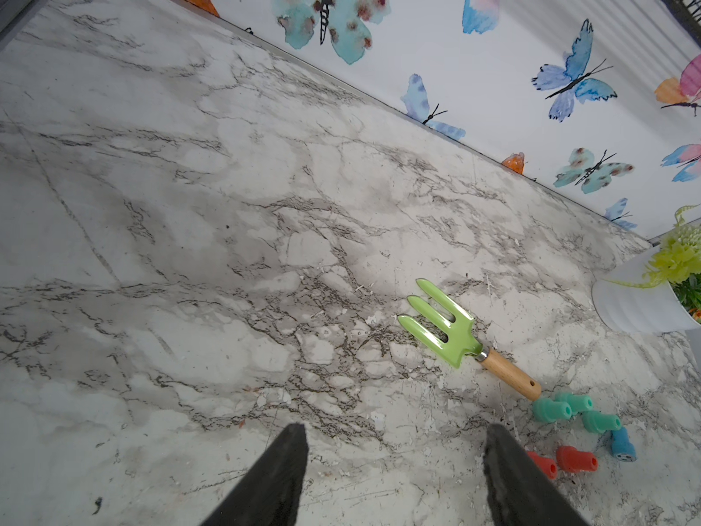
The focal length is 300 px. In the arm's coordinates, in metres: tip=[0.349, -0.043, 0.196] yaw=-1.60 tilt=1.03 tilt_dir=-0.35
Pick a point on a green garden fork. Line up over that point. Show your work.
Green garden fork: pixel (459, 344)
Where the gripper would land: (286, 433)
Error right in the picture ≈ 0.182 m
Error up in the picture ≈ 0.086 m
Picture right, in the arm's axes = (cos(yaw), sin(yaw)) = (cos(-1.60), sin(-1.60)) = (-0.029, -1.000)
Picture up, in the arm's axes = (-sin(yaw), cos(yaw)) = (1.000, -0.029)
Move = error right * picture right + error up * picture up = 0.182 * (-0.029, -1.000) + 0.086 * (1.000, -0.029) = (0.081, -0.184) m
Target = tip + move = (0.349, -0.043) + (0.081, -0.184) = (0.430, -0.227) m
Length of the move = sqrt(0.081^2 + (-0.184)^2) = 0.201 m
Lined up before moving (within 0.02 m)? 0.201 >= 0.02, so no
